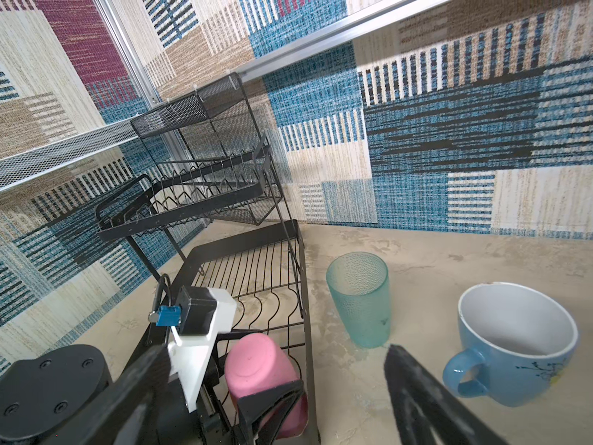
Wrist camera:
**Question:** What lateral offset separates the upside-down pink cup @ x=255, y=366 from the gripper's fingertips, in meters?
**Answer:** left by 0.023

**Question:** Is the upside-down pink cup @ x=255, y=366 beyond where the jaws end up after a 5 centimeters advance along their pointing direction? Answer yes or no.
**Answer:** Yes.

